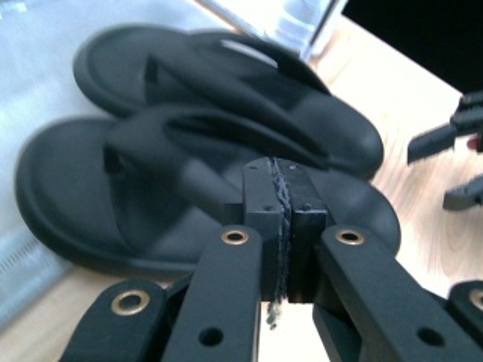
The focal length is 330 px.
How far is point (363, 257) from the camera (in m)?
0.068
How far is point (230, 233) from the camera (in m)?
0.078
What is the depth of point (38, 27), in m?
0.309
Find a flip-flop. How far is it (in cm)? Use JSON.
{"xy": [144, 65], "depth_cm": 26.5}
